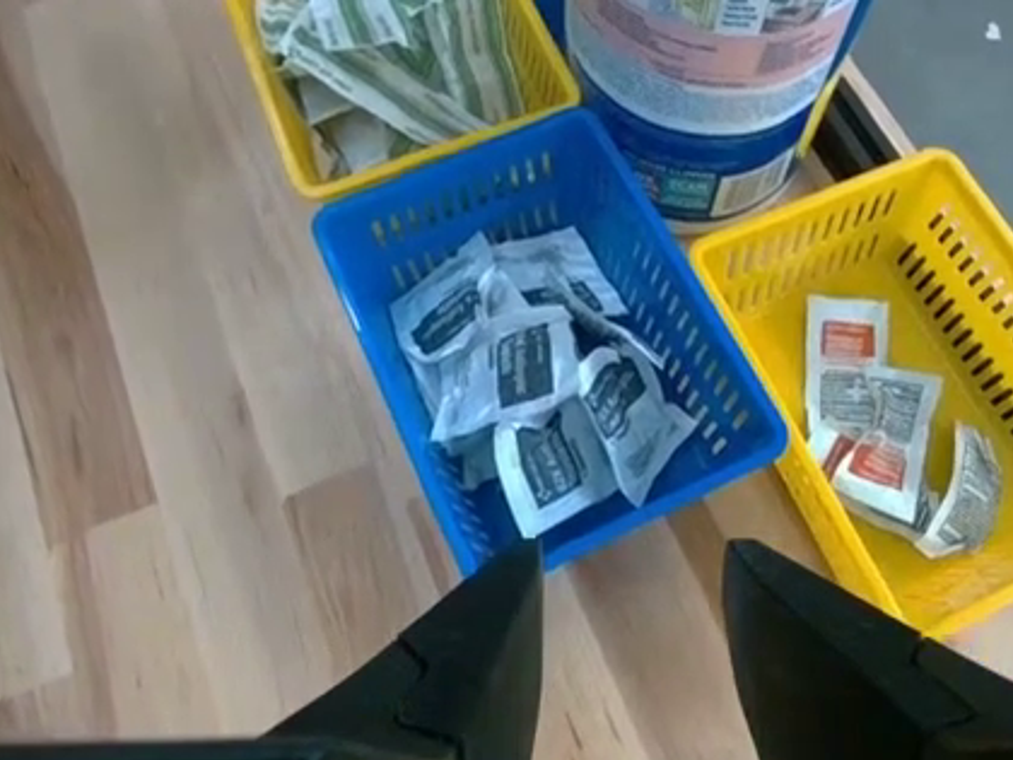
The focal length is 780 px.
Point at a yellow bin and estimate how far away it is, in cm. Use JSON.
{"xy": [900, 237], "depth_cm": 32.1}
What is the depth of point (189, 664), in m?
0.28
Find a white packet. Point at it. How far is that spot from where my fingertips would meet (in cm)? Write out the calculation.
Where the fingertips would meet: at (644, 566), depth ~ 10.9 cm
White packet: at (551, 462), depth ~ 27.4 cm
Forward = object depth - fingertip depth = 27.4 - 10.9 = 16.5 cm
Right of the fingertips ~ -1.7 cm
Down from the fingertips ~ -0.9 cm
Total distance = sqrt(forward**2 + right**2 + down**2) = sqrt(16.5**2 + (-1.7)**2 + (-0.9)**2) = 16.6 cm
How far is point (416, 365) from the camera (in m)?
0.30
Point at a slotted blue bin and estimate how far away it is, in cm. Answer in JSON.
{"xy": [541, 179], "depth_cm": 31.1}
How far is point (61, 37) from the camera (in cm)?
37.7
